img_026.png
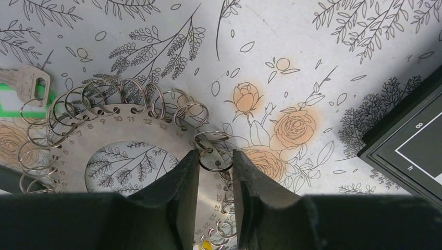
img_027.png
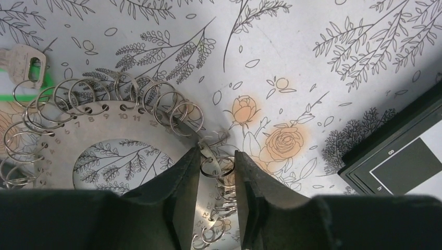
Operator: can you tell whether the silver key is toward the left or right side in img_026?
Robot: left
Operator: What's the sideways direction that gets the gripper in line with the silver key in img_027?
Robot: left
